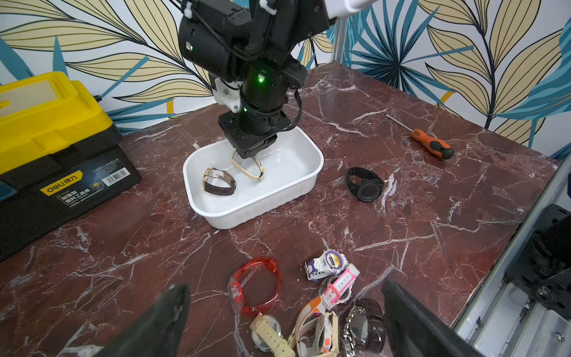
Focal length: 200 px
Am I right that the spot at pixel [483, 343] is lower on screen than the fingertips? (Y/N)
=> Y.
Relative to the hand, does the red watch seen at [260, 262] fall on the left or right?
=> left
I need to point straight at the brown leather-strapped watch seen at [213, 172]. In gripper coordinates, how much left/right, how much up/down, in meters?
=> 0.147 to the left, 0.088 down
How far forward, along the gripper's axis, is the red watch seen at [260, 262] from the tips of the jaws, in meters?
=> 0.158
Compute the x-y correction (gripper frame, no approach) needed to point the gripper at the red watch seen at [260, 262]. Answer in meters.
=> 0.038 to the left, 0.161 down
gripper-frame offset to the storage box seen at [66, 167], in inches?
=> 14.0 to the left, 1.8 down, 9.2 forward
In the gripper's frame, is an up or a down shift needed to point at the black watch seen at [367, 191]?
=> down
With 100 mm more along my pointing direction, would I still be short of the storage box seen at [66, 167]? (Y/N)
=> Y.
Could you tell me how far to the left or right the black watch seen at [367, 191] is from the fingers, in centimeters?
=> 15.4 to the right
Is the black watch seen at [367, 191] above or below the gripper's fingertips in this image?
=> Above.
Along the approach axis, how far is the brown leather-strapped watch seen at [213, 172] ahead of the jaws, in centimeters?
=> 30.6
